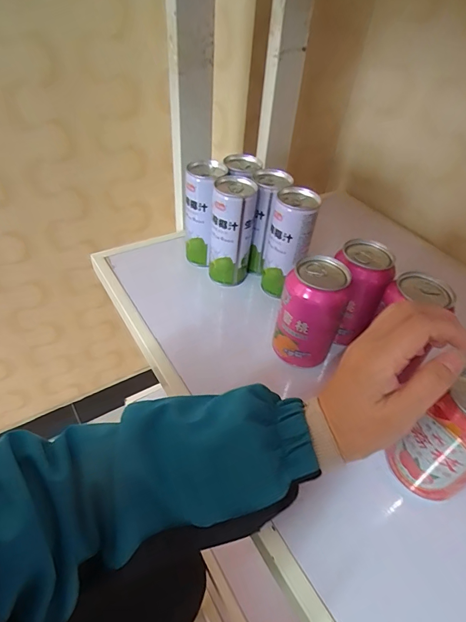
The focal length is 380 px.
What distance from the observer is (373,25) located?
60.3 cm

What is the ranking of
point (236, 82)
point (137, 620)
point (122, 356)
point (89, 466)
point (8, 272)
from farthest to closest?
point (122, 356) → point (8, 272) → point (236, 82) → point (137, 620) → point (89, 466)

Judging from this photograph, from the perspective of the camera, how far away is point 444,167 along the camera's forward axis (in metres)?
0.583

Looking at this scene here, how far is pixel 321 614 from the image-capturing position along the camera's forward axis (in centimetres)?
26.3

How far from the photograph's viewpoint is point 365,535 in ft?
1.001

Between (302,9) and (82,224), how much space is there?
55.1 centimetres

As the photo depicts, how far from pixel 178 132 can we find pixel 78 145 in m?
0.316

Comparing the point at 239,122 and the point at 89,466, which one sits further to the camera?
the point at 239,122

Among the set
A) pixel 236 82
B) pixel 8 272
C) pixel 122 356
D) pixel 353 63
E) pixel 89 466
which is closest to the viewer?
pixel 89 466

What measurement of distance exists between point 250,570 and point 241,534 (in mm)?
403

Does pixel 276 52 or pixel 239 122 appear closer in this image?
pixel 276 52

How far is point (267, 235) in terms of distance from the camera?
464 millimetres

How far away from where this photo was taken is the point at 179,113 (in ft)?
1.567

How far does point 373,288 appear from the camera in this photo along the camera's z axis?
1.258ft

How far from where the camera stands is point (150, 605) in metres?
0.505

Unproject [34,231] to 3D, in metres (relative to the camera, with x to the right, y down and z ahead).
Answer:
(-0.399, -0.160, 0.759)

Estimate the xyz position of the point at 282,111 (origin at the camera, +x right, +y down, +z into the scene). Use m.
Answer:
(0.073, -0.292, 0.553)

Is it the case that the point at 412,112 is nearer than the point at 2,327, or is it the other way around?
the point at 412,112

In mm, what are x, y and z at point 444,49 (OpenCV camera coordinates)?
(301, -372, 538)

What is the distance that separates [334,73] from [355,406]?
0.607 m

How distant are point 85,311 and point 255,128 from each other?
24.11 inches

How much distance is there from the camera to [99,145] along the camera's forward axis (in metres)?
0.733

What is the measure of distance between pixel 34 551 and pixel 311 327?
27.5 centimetres
